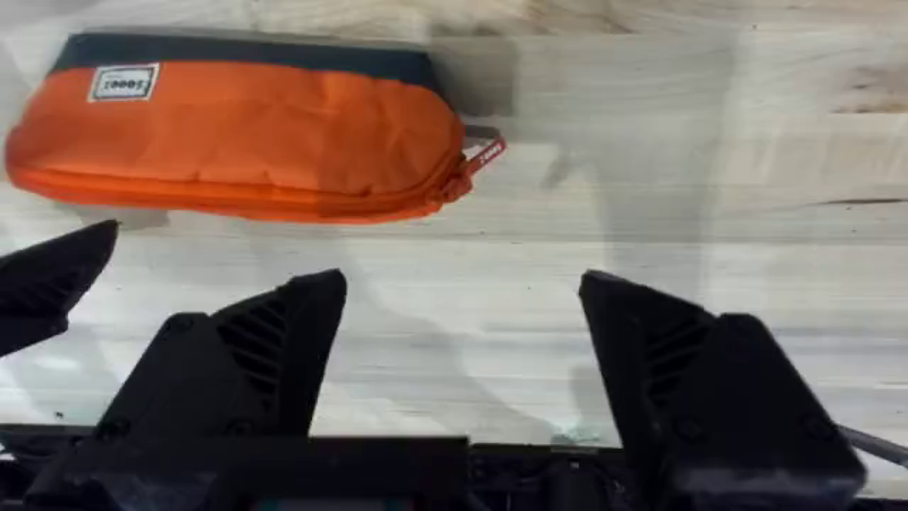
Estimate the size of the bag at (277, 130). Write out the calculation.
Actual size ≈ 25.3 cm
Endpoints: (23, 115), (503, 144)
Size in pixels = √((503 − 23)² + (144 − 115)²) = 481 px
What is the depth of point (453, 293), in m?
0.393
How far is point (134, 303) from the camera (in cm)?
42.4
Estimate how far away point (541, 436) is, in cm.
49.7
